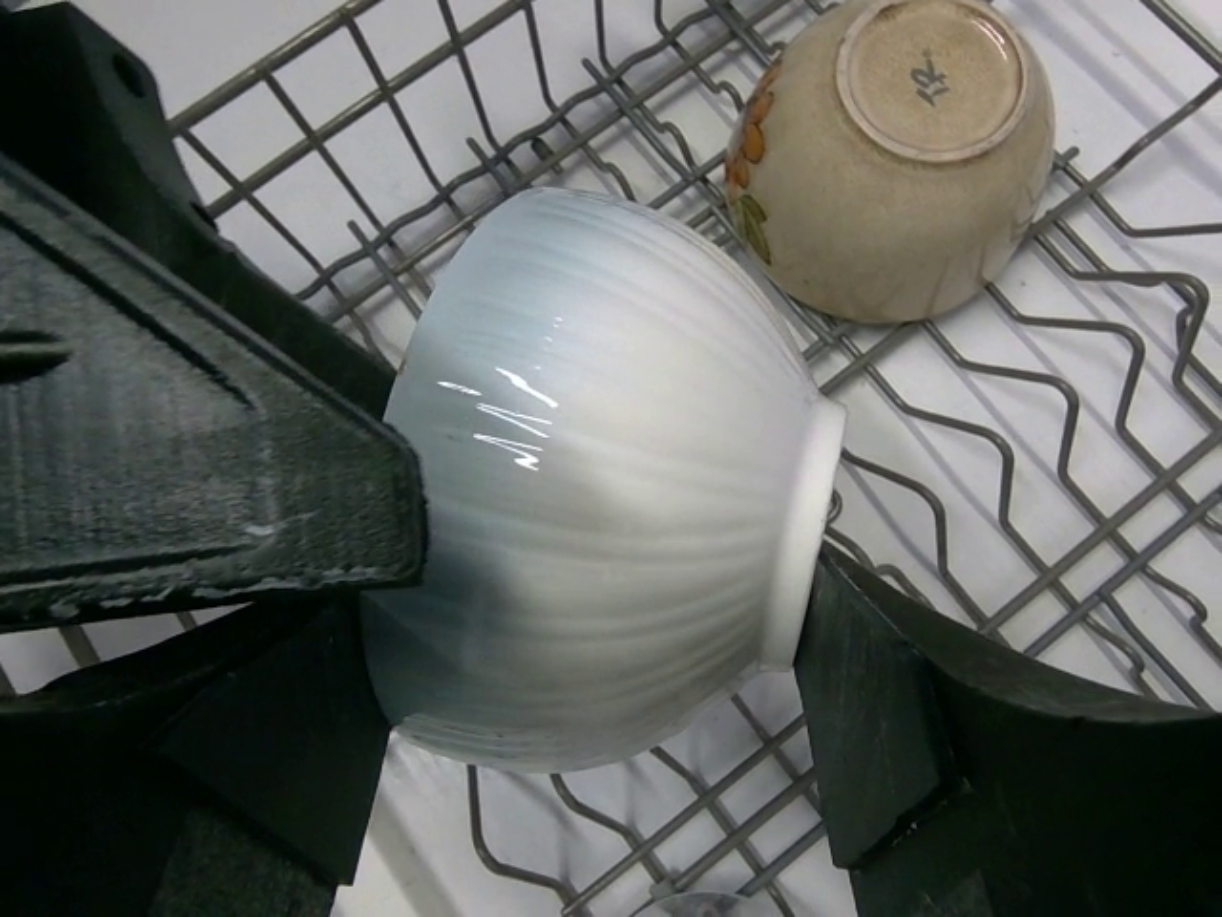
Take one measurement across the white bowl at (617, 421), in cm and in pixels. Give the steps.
Real size ~ 9.7 cm
Opposite edges: (544, 771), (656, 214)
Apparent size = sqrt((656 - 544)**2 + (771 - 214)**2) = 568 px
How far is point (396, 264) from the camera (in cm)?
30.5
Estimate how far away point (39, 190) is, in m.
0.067
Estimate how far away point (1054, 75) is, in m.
0.312
